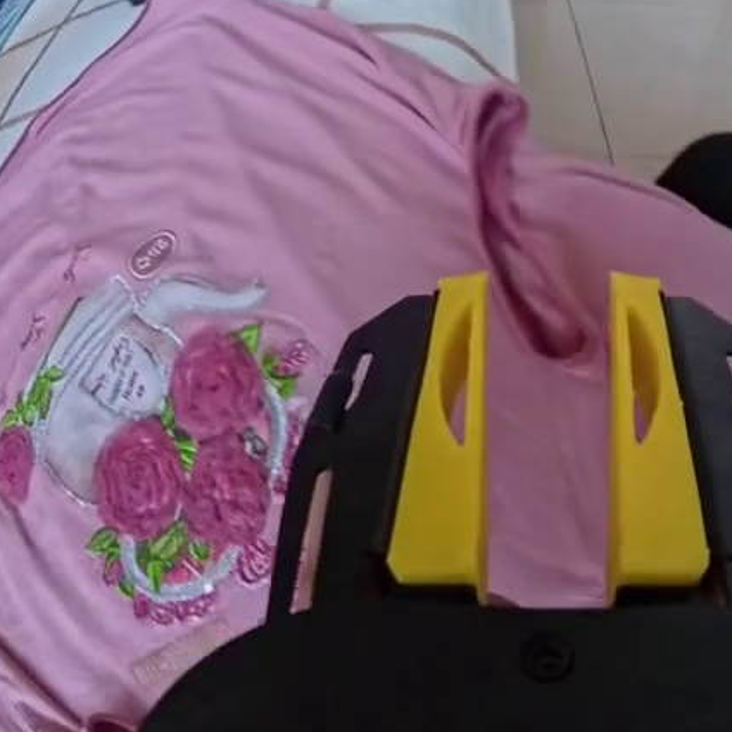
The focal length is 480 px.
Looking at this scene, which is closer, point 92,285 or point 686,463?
point 686,463

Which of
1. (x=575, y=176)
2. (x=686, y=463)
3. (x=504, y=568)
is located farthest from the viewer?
(x=575, y=176)

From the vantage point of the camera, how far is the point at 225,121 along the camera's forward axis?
28.4 centimetres

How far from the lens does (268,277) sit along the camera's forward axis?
9.14 inches

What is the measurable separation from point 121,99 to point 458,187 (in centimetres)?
29.2

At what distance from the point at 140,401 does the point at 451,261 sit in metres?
0.164

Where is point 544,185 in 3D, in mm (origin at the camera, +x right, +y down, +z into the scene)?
(88, -91, 221)

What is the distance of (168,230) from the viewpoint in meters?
0.261

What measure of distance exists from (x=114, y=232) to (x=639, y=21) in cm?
140.7

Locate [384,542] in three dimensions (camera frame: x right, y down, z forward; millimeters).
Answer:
(2, 26, 72)

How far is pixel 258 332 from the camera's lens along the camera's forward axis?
0.736 ft

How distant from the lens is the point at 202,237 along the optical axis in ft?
0.825

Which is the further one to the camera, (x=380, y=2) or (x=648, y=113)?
(x=648, y=113)

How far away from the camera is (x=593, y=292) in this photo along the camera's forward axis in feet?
0.660

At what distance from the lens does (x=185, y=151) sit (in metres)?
0.284

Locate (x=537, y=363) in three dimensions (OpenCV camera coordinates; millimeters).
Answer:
(75, 0, 204)

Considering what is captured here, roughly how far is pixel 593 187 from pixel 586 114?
0.924m

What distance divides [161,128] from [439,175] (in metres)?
0.203

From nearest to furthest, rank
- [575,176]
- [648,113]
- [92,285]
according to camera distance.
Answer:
[575,176]
[92,285]
[648,113]

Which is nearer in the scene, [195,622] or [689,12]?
[195,622]

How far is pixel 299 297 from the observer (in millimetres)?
225

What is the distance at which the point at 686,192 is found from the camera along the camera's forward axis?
226mm

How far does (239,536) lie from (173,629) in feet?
0.174
